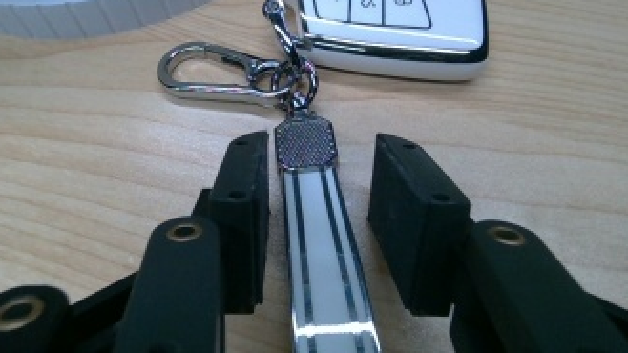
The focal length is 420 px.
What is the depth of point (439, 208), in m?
0.07
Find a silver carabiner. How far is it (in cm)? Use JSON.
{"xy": [270, 71], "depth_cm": 13.2}
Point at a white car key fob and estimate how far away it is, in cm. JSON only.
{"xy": [390, 20], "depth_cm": 12.4}
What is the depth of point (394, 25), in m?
0.12
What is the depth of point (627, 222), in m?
0.11
